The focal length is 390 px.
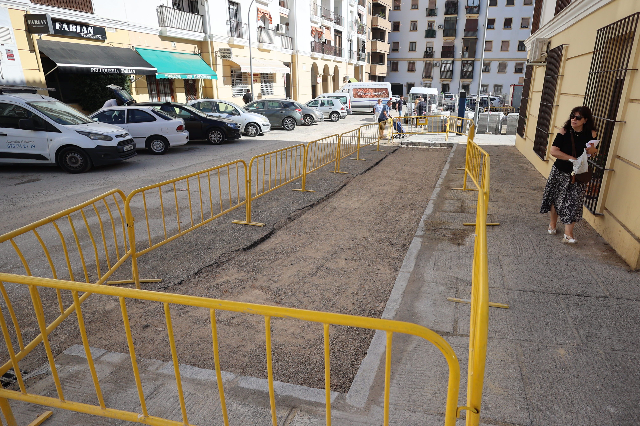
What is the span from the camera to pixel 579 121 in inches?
185

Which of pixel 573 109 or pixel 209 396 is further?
pixel 573 109

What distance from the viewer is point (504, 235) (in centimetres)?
549

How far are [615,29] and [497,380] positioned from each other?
535 centimetres

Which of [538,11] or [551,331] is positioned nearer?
[551,331]

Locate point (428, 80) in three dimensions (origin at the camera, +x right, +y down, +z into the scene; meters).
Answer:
(15.88, -19.23, 56.19)

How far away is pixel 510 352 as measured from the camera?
3022 mm

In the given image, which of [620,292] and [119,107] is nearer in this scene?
[620,292]

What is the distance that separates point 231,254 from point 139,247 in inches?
50.8

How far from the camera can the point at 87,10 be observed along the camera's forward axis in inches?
719

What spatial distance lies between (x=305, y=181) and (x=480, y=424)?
7.22 m

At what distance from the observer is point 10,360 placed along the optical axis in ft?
11.4

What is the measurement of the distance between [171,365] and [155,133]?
11.7 m

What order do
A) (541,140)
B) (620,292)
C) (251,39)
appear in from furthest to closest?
1. (251,39)
2. (541,140)
3. (620,292)

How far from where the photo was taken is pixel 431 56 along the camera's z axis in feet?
182

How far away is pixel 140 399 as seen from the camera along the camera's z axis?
240 cm

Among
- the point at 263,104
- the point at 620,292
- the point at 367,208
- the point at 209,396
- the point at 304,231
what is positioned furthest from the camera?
the point at 263,104

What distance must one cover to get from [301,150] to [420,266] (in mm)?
10518

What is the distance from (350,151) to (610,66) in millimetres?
9364

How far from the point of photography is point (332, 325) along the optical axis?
12.7 feet

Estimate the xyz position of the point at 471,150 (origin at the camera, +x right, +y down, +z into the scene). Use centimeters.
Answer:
(340, -140, 855)

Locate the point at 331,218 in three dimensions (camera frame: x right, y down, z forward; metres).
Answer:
(0.23, 0.11, 6.86)

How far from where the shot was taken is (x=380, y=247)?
5.51m
